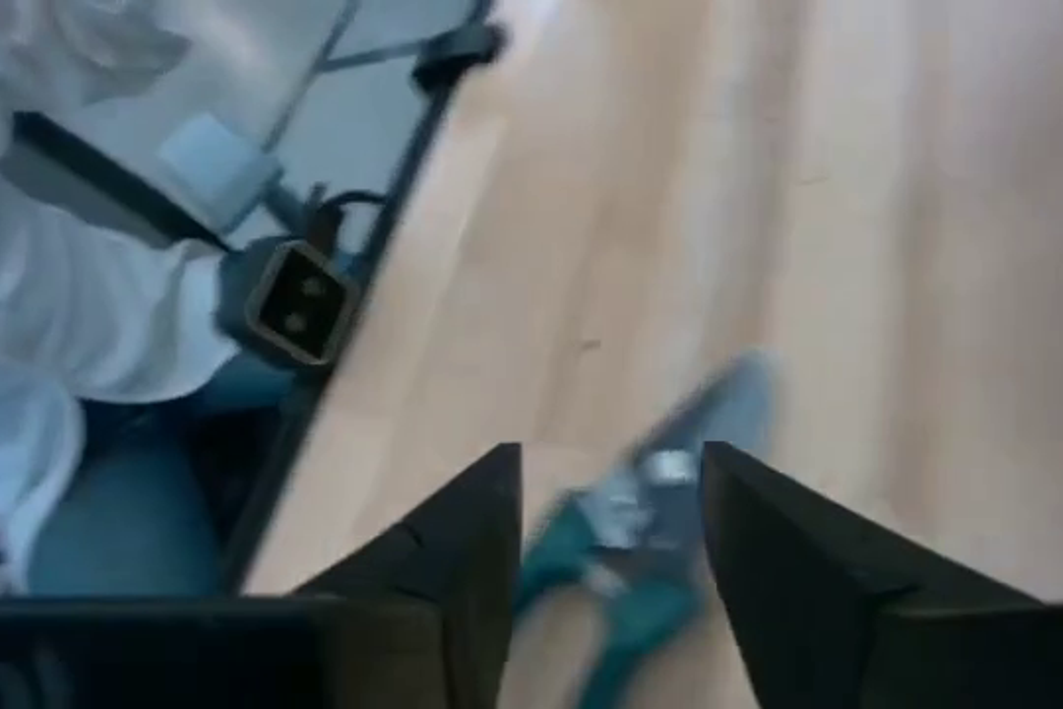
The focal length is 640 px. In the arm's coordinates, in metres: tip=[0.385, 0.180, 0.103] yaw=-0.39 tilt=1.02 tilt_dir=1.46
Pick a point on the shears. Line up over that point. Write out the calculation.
Shears: pixel (642, 522)
Spot straight below the gripper: (720, 597)
Offset right in the picture ≈ -0.016 m
Offset up in the picture ≈ 0.018 m
Picture right, in the arm's axes = (cos(yaw), sin(yaw)) = (cos(-0.39), sin(-0.39)) = (0.925, -0.380)
Picture up, in the arm's axes = (-sin(yaw), cos(yaw)) = (0.380, 0.925)
Move = offset right * picture right + offset up * picture up = -0.016 * (0.925, -0.380) + 0.018 * (0.380, 0.925) = (-0.008, 0.023) m
Target = tip + move = (0.385, 0.180) + (-0.008, 0.023) = (0.377, 0.203) m
Length of the move = sqrt((-0.008)^2 + 0.023^2) = 0.024 m
Lined up already (within 0.02 m)? 0.024 >= 0.02, so no
